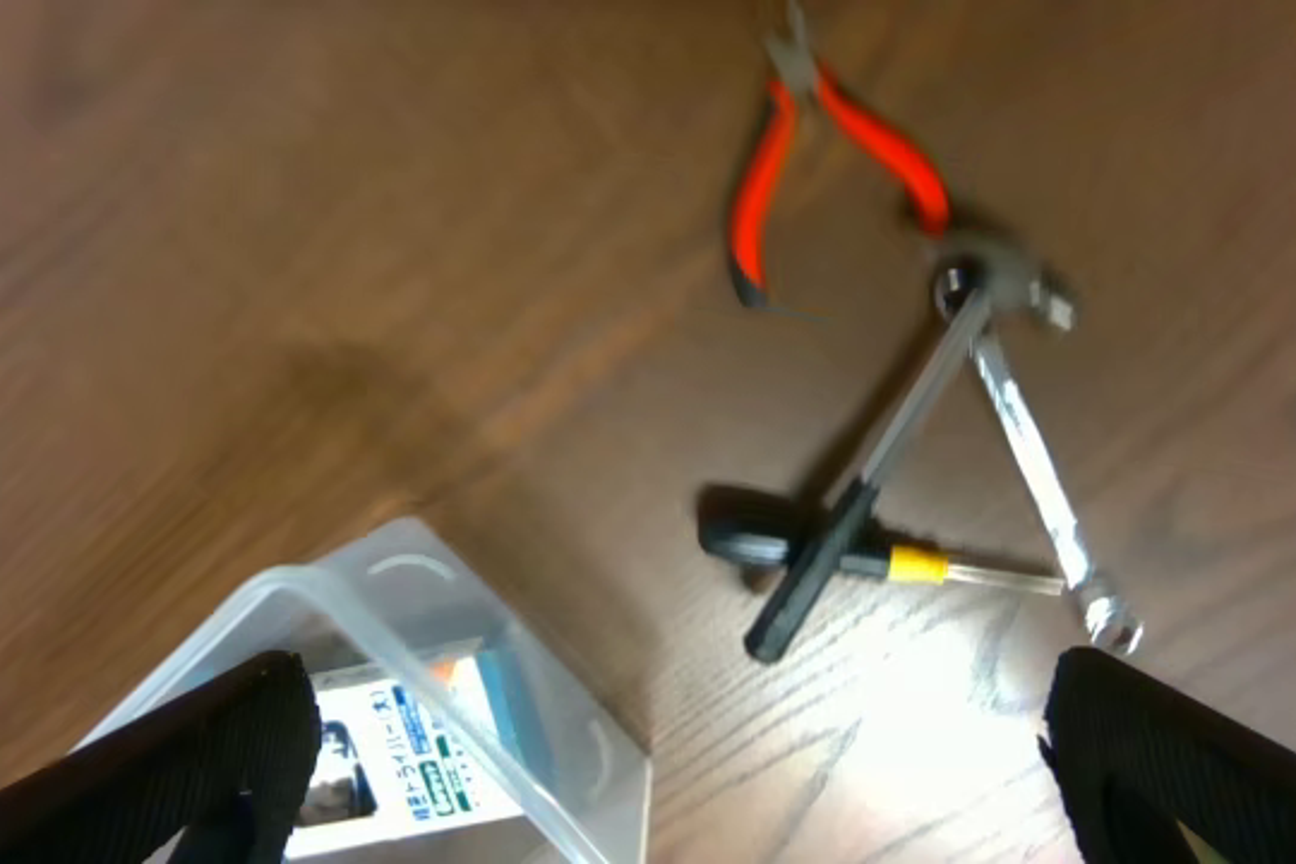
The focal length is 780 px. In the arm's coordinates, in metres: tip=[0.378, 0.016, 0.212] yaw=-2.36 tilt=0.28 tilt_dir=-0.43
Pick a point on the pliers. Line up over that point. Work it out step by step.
Pliers: pixel (805, 82)
Where the gripper would land: (727, 420)
Error right in the image ~ 0.028 m
Error up in the image ~ 0.129 m
Image right, in the arm's axes = (cos(yaw), sin(yaw)) = (cos(-2.36), sin(-2.36)) = (-0.710, -0.704)
Image up, in the arm's axes = (-sin(yaw), cos(yaw)) = (0.704, -0.710)
Move = error right * image right + error up * image up = 0.028 * (-0.710, -0.704) + 0.129 * (0.704, -0.710) = (0.071, -0.111) m
New position = tip + move = (0.378, 0.016) + (0.071, -0.111) = (0.449, -0.095) m
Distance to move = sqrt(0.071**2 + (-0.111)**2) = 0.132 m
Lined up before moving (within 0.02 m)? 0.132 >= 0.02, so no
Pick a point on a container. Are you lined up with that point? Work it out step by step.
Container: pixel (351, 613)
Where the gripper would land: (727, 420)
Error right in the image ~ -0.117 m
Error up in the image ~ -0.050 m
Image right, in the arm's axes = (cos(yaw), sin(yaw)) = (cos(-2.36), sin(-2.36)) = (-0.710, -0.704)
Image up, in the arm's axes = (-sin(yaw), cos(yaw)) = (0.704, -0.710)
Move = error right * image right + error up * image up = -0.117 * (-0.710, -0.704) + (-0.050) * (0.704, -0.710) = (0.048, 0.118) m
New position = tip + move = (0.378, 0.016) + (0.048, 0.118) = (0.426, 0.134) m
Distance to move = sqrt(0.048**2 + 0.118**2) = 0.127 m
Lined up (within 0.02 m)? 0.127 >= 0.02, so no
